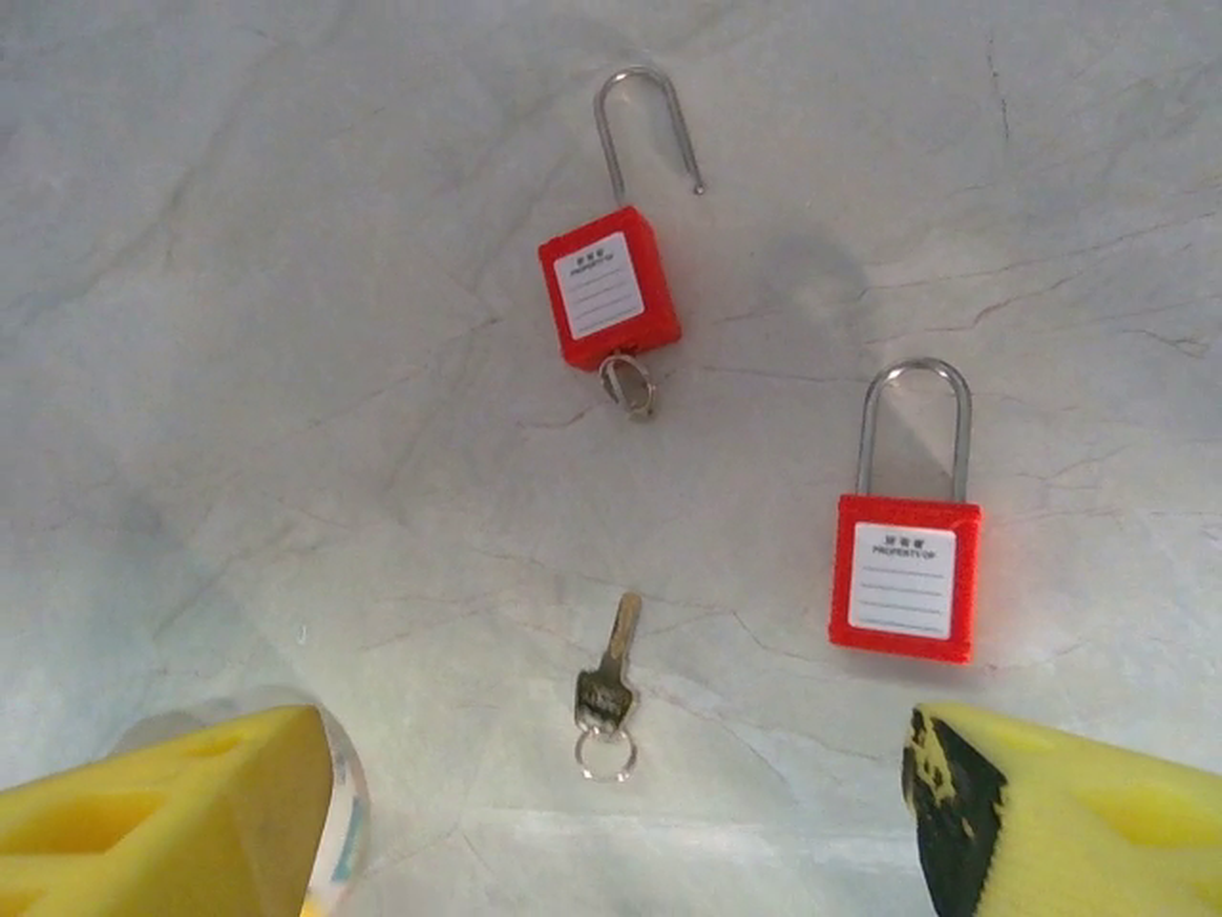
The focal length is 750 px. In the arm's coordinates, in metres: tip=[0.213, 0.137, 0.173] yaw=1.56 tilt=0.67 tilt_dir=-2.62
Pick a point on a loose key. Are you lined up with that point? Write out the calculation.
Loose key: at (610, 673)
Spot straight below the gripper: (801, 614)
Offset right in the image: about -0.068 m
Offset up in the image: about -0.023 m
Image right, in the arm's axes = (cos(yaw), sin(yaw)) = (cos(1.56), sin(1.56)) = (0.011, 1.000)
Image up, in the arm's axes = (-sin(yaw), cos(yaw)) = (-1.000, 0.011)
Move = offset right * image right + offset up * image up = -0.068 * (0.011, 1.000) + (-0.023) * (-1.000, 0.011) = (0.022, -0.068) m
New position = tip + move = (0.213, 0.137) + (0.022, -0.068) = (0.235, 0.069) m
Distance to move = sqrt(0.022^2 + (-0.068)^2) = 0.071 m
Lined up (within 0.02 m)? 0.071 >= 0.02, so no
